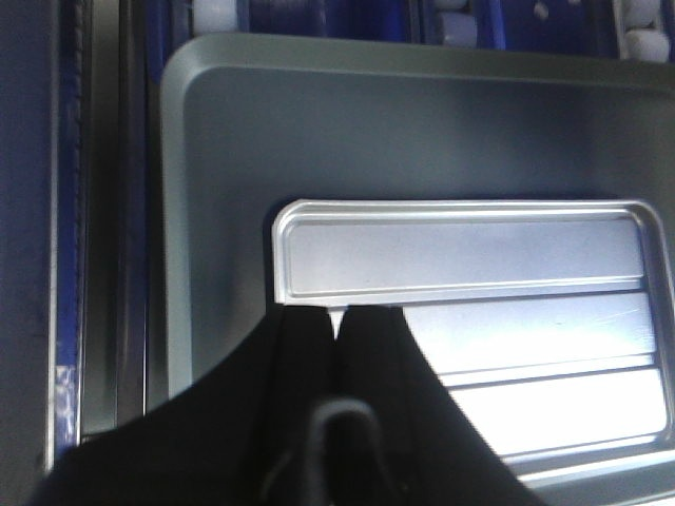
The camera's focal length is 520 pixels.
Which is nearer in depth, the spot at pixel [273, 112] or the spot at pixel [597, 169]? The spot at pixel [273, 112]
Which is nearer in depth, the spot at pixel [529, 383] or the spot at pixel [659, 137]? The spot at pixel [529, 383]
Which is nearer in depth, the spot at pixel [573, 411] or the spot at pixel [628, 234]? The spot at pixel [573, 411]
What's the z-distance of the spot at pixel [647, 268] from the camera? 30.9 cm
